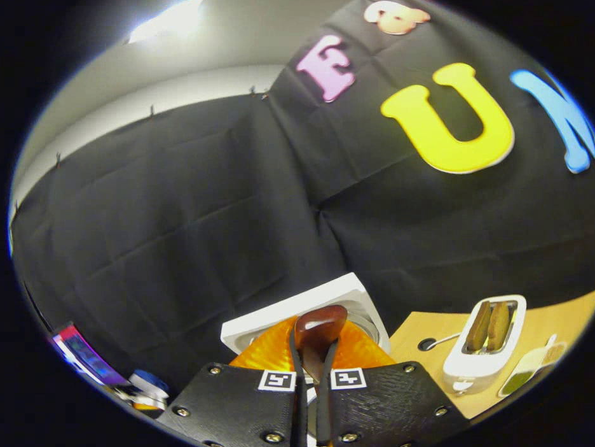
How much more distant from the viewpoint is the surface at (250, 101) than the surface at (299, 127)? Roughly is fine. About 12 cm.
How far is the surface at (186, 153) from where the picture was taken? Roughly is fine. I'd say 80 cm.
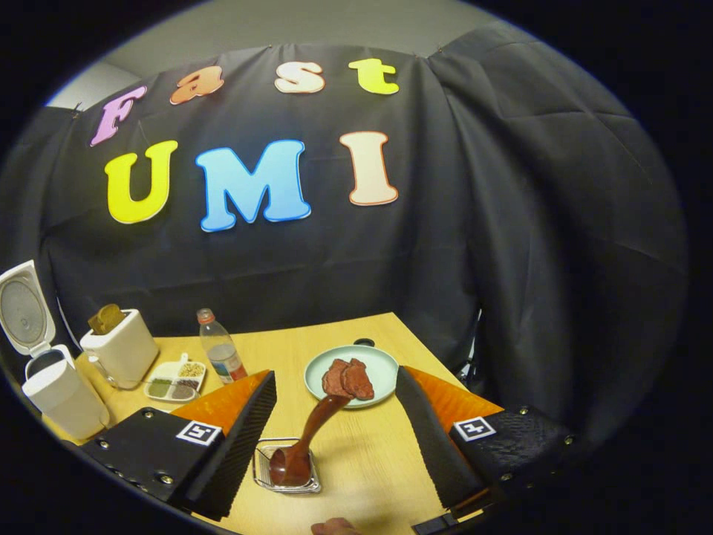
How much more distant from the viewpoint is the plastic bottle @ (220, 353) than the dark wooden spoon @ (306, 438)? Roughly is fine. About 15 cm.
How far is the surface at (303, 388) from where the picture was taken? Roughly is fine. I'd say 43 cm.
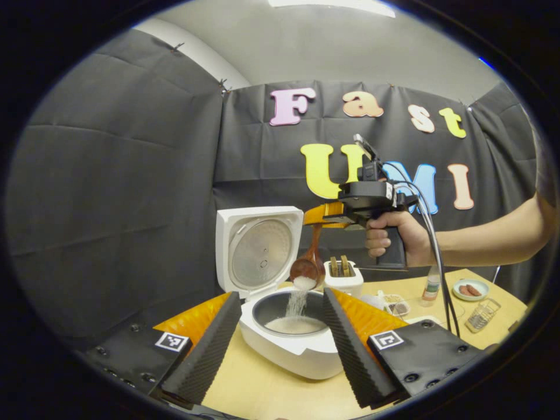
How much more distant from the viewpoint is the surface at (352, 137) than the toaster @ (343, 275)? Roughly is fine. About 29 cm.
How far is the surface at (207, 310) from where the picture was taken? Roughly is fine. I'd say 11 cm.
